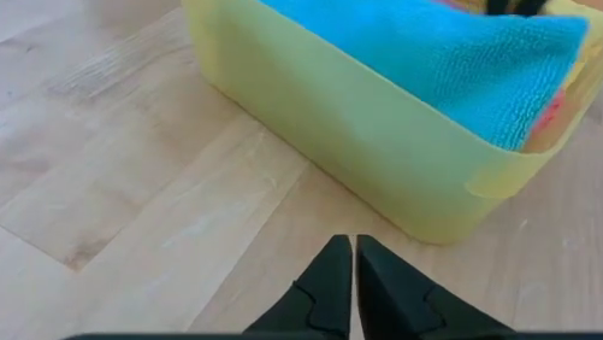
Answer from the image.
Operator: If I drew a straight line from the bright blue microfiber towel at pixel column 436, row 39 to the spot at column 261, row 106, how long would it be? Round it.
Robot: about 3 inches
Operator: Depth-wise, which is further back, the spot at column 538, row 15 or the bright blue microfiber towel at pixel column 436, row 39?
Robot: the spot at column 538, row 15
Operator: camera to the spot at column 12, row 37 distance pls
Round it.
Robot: about 9 inches
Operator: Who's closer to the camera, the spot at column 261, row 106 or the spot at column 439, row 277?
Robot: the spot at column 439, row 277
